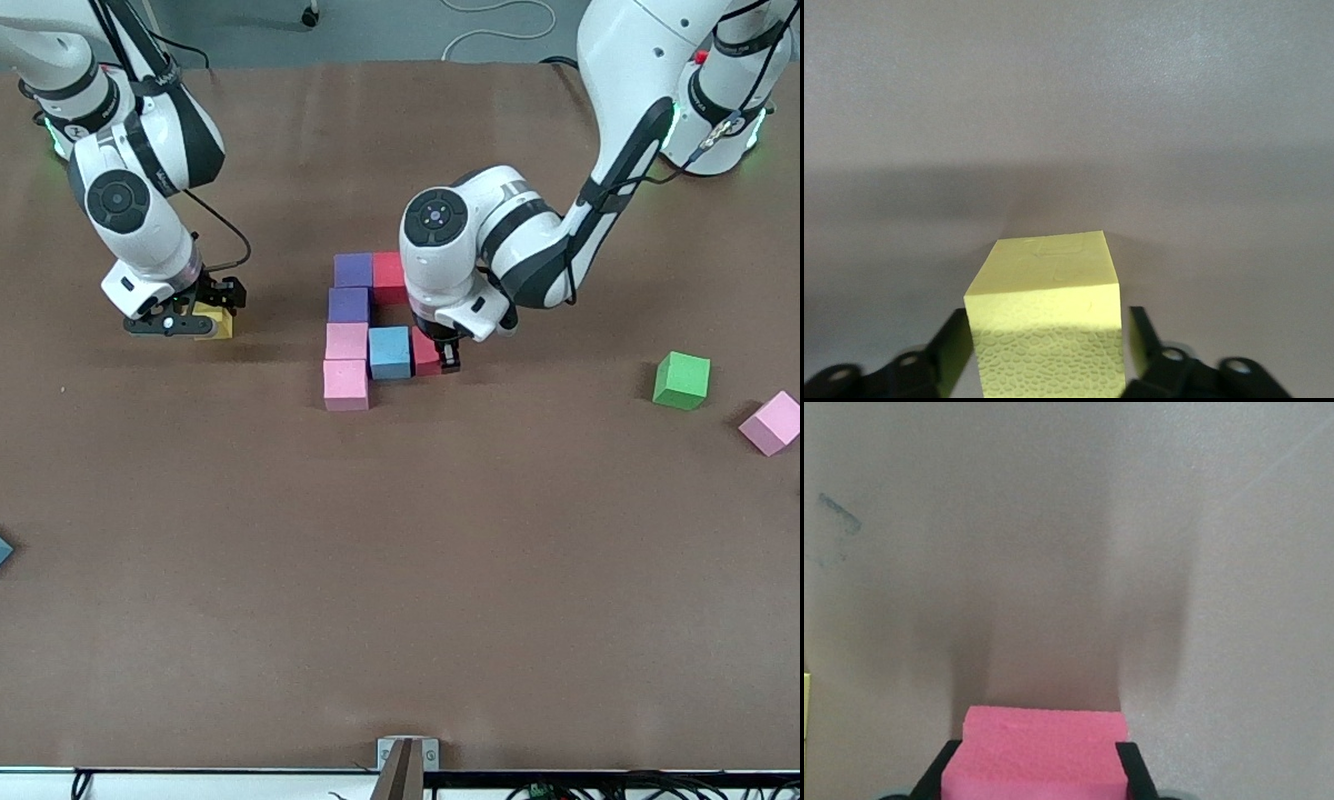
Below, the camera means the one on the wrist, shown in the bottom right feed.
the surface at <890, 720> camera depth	7.3 in
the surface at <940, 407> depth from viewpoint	6.9 in
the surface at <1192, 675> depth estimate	7.1 in
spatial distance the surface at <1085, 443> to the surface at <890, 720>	5.2 in
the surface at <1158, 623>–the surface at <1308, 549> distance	2.5 in
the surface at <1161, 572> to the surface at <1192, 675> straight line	1.6 in
